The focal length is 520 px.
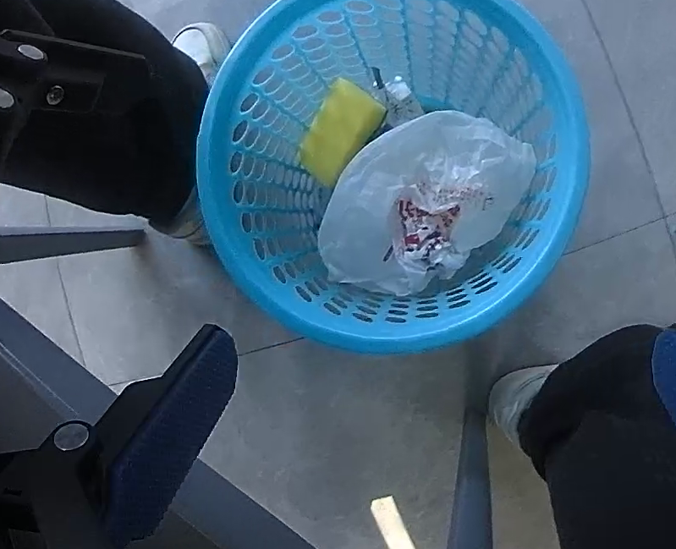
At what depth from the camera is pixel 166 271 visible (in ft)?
2.051

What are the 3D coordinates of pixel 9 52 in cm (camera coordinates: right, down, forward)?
(-7.7, -4.4, 9.2)

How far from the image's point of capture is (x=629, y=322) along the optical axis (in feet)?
1.714

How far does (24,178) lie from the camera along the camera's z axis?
333 mm

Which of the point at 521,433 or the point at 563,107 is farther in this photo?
the point at 521,433

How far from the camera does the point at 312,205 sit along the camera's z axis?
1.711 ft

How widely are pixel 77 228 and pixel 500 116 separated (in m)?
0.441

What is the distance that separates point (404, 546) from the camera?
0.587 metres

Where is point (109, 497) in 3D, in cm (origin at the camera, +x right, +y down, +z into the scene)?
(-4.0, 3.8, 7.6)

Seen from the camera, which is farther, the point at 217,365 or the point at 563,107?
the point at 563,107

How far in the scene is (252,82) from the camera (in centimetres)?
36.1

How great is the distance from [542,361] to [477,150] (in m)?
0.293

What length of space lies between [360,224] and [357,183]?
33mm

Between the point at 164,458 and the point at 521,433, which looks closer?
the point at 164,458

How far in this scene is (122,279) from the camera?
0.640m

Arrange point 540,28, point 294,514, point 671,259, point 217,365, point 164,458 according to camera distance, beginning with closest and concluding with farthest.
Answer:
1. point 164,458
2. point 217,365
3. point 540,28
4. point 671,259
5. point 294,514

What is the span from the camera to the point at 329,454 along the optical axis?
59.7cm

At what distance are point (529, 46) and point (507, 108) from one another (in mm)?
100

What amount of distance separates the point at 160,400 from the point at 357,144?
38.3 cm

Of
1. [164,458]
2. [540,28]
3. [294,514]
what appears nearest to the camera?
[164,458]

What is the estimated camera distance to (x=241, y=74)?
1.135ft

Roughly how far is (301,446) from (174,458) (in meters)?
0.534

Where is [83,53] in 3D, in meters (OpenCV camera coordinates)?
(-0.069, -0.053, 0.116)
